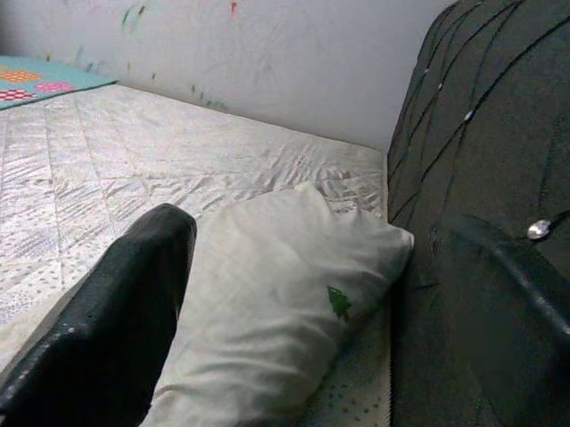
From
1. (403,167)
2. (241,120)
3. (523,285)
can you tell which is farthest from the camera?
(241,120)

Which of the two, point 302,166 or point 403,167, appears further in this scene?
point 302,166

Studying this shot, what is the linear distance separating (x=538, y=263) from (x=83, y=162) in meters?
1.062

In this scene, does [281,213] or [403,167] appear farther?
[403,167]

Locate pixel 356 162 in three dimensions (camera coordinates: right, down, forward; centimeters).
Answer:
(24.4, -16.9, 124.2)

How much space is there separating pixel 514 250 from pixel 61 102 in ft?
5.011

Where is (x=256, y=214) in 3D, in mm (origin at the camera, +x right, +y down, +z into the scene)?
(-47, 5, 591)

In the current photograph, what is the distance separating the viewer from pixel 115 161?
985mm

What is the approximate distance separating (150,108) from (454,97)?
44.58 inches

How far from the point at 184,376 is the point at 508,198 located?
0.356 m

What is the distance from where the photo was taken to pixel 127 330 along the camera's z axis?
0.062 meters

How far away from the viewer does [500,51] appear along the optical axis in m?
0.490

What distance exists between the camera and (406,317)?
1.870 feet

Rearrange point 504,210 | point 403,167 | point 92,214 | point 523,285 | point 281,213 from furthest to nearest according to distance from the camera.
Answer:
point 403,167 > point 92,214 > point 281,213 > point 504,210 > point 523,285

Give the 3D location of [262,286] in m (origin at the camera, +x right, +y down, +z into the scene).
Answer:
(-0.028, 0.092, 0.443)

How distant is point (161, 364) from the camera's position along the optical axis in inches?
3.11

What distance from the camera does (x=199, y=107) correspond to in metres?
1.509

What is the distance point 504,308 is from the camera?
7.1 centimetres

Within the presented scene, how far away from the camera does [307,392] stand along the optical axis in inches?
16.38

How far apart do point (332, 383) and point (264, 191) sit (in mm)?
563

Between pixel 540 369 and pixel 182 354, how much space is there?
35.1 cm

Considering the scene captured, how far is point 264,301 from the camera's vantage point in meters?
0.428

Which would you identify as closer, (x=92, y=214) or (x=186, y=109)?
(x=92, y=214)
